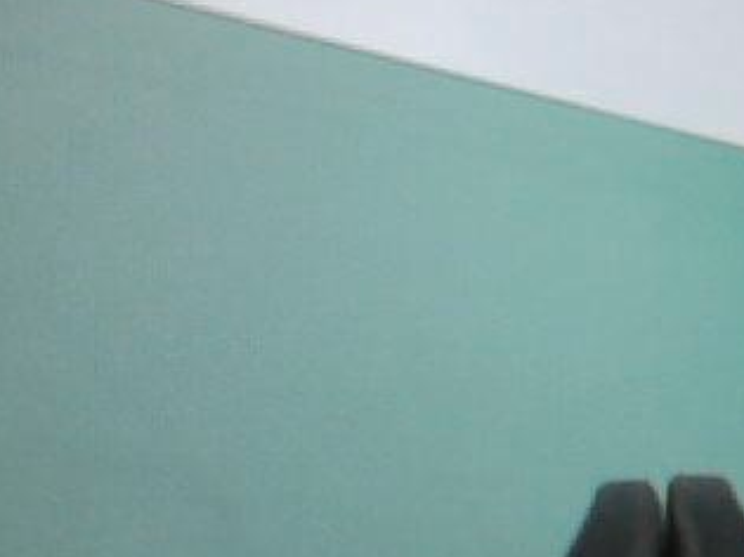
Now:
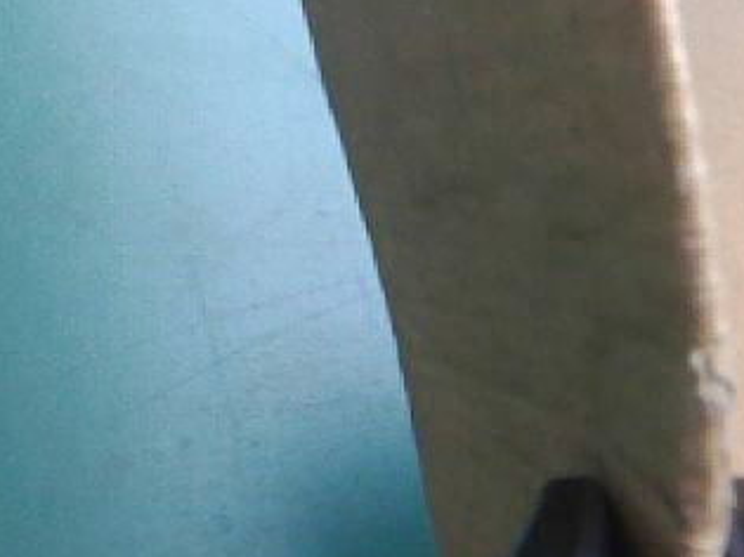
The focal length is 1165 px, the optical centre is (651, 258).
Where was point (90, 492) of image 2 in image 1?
out of view
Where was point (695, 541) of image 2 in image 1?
moved
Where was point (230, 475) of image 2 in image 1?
out of view
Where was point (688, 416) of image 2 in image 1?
out of view
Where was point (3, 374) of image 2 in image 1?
out of view
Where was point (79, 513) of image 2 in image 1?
out of view
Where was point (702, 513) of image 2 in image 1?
moved
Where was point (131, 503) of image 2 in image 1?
out of view
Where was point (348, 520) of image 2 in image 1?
out of view
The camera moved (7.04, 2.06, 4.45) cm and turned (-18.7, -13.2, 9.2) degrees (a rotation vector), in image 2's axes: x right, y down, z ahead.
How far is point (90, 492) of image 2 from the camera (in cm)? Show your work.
Match in image 1: out of view, so can't triangulate
Depth ≈ 33.3 cm
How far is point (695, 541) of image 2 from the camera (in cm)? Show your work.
Match in image 1: it moved, so can't triangulate
Depth ≈ 10.1 cm
